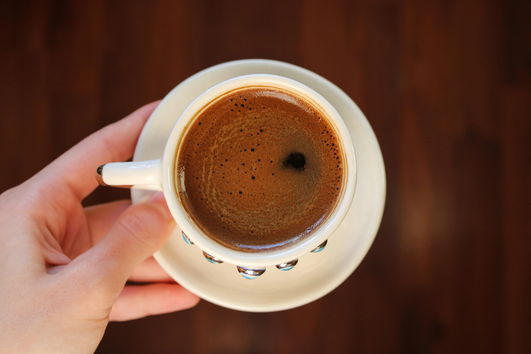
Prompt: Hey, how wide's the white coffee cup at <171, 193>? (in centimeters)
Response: Around 6.9 centimeters across.

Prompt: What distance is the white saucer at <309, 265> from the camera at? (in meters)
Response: Close to 0.186 meters.

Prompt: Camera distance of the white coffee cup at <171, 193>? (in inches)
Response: Estimated at 6.2 inches.

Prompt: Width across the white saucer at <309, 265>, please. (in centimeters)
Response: Just about 10.5 centimeters.

